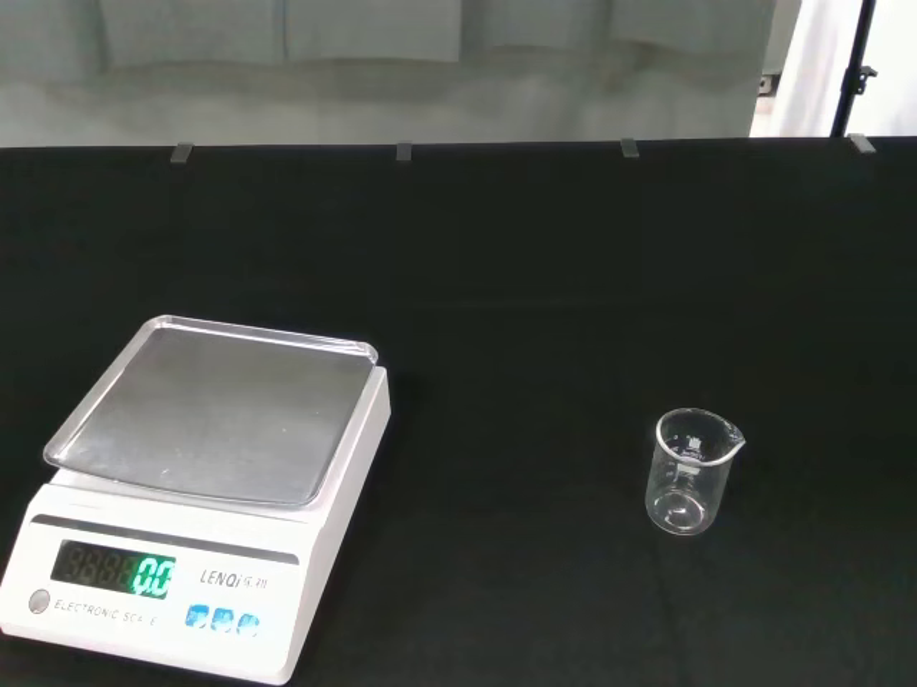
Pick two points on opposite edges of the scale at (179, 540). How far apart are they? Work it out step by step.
Physical span ≈ 24.4 cm
Opposite edges: (143, 658), (251, 328)
Apparent span = sqrt((251 - 143)^2 + (658 - 328)^2) = 347 px
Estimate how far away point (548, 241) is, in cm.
90.4
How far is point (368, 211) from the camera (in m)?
0.946
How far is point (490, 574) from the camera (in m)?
0.589
